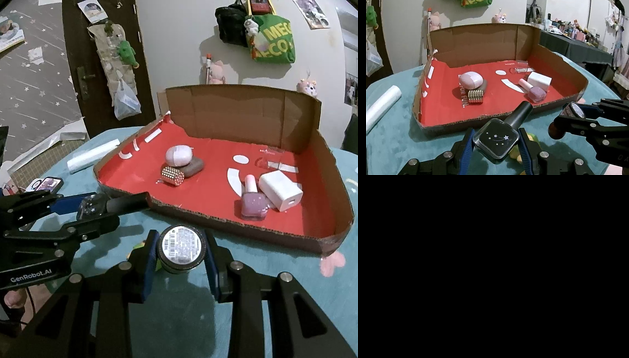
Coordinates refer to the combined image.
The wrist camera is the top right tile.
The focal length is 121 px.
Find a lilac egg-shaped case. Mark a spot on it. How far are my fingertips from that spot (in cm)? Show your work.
Where the fingertips would meet: at (495, 131), depth ≈ 13.1 cm
Lilac egg-shaped case: at (470, 80), depth ≈ 23.8 cm
Ahead = object depth - fingertip depth = 23.8 - 13.1 = 10.7 cm
Right of the fingertips ≈ -5.0 cm
Down from the fingertips ≈ -7.6 cm
Total distance = √(ahead² + right² + down²) = √(10.7² + (-5.0)² + (-7.6)²) = 14.0 cm
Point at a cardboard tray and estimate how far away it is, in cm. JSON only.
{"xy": [449, 130], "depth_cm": 17.9}
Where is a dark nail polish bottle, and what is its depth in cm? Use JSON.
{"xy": [496, 142], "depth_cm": 10.0}
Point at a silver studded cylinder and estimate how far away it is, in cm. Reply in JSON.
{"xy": [476, 96], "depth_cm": 24.1}
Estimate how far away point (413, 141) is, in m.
0.171
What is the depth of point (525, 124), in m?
0.214
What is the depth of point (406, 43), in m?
1.001
